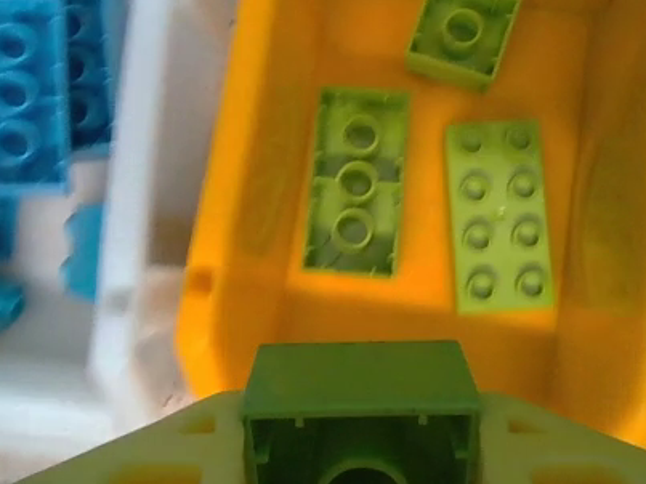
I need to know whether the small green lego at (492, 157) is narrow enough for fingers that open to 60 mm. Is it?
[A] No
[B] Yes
[B]

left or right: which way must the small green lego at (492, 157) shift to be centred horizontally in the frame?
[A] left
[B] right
[A]

